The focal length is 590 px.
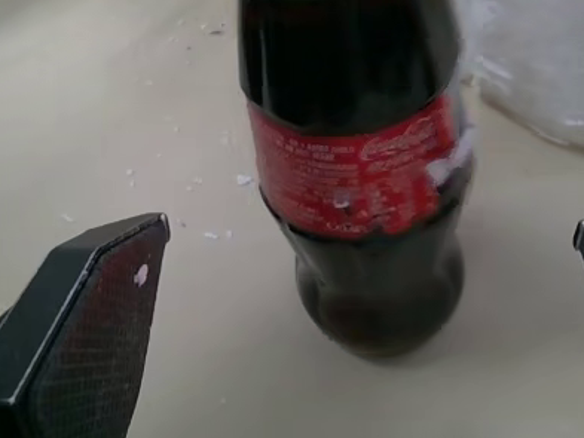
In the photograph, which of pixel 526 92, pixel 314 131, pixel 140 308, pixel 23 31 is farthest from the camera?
pixel 23 31

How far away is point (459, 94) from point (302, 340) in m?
0.101

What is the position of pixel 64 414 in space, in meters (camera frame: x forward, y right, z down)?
(0.064, -0.025, 0.021)

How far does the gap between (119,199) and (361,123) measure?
0.537ft

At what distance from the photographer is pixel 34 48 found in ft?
1.145

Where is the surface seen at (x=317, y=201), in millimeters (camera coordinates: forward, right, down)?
(141, 6, -4)

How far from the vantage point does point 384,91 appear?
12.2cm

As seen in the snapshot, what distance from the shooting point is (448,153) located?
14.2 centimetres

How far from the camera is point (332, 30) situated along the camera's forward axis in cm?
11.4

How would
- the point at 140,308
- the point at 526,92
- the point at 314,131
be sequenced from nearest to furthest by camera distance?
the point at 140,308 < the point at 314,131 < the point at 526,92

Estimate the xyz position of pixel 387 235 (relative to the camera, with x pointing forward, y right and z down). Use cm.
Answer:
(14.9, 2.4, 0.4)

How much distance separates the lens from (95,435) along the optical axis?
7.1 centimetres

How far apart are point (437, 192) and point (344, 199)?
2.5 cm

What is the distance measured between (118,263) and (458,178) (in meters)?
0.099

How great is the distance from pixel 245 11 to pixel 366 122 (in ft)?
0.113

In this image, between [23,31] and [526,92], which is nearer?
[526,92]

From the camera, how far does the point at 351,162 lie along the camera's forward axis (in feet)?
0.432

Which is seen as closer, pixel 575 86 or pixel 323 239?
pixel 323 239

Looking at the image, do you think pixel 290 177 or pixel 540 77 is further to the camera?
pixel 540 77

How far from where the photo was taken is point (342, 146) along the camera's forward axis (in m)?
0.129

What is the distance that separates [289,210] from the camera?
0.147 meters

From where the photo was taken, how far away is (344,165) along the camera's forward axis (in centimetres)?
13.2
